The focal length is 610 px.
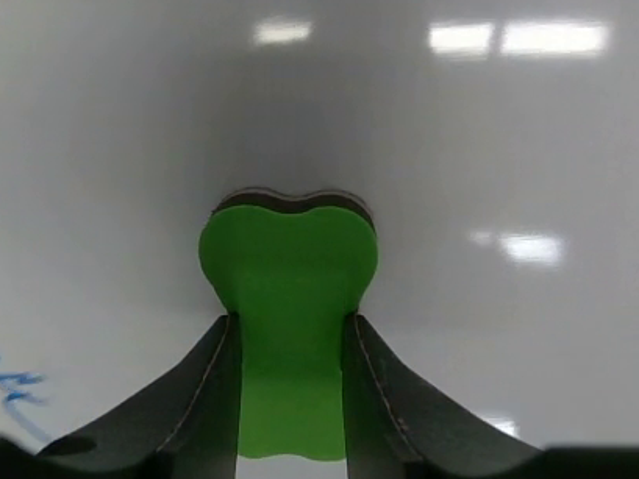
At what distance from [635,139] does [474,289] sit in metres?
0.05

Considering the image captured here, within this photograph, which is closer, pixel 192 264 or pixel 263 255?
pixel 263 255

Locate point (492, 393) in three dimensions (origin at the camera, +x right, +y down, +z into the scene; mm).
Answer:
(50, 45, 177)

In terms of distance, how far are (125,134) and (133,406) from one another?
8.4 cm

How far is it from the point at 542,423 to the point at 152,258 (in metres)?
0.12

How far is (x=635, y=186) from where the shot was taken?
0.501ft

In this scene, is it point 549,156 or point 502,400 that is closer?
point 549,156

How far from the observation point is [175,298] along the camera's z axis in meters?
0.17

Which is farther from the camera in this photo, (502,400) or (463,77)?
(502,400)

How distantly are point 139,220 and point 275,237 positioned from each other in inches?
1.71

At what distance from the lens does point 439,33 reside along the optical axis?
141 mm

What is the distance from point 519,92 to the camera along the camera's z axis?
0.478 ft

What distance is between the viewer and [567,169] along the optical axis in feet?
0.50

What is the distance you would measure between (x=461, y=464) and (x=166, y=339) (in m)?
0.12

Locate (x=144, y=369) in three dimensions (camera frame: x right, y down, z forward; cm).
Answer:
(-5.2, 3.9, 17.9)

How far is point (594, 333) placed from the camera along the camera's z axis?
16.8cm

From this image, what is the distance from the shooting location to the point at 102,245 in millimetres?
164

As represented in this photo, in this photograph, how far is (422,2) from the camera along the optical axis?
13.9 cm

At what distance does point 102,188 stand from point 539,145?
0.11 metres

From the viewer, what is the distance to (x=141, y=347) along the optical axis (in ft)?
0.58

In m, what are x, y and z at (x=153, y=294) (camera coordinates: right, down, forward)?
(-0.047, 0.015, 0.169)
